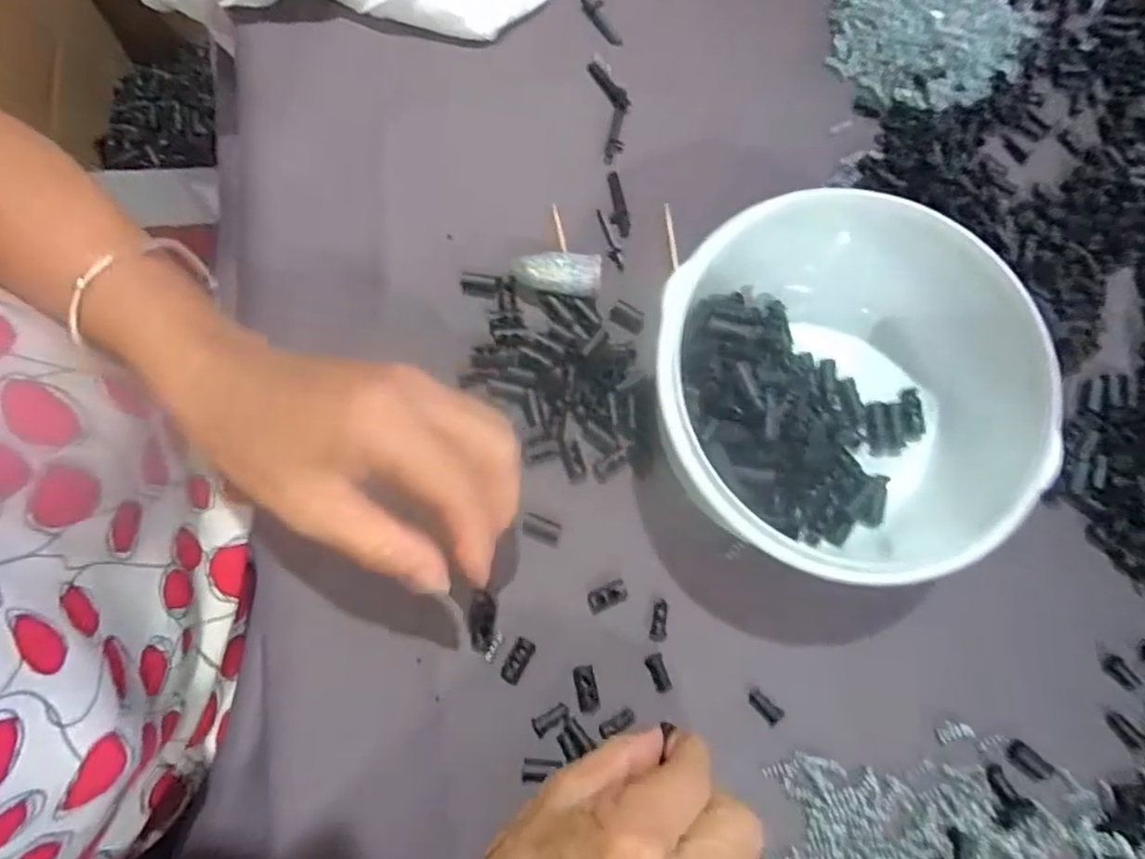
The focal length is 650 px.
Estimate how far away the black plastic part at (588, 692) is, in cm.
30.0
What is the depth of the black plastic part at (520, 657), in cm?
30.0
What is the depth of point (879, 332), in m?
0.259
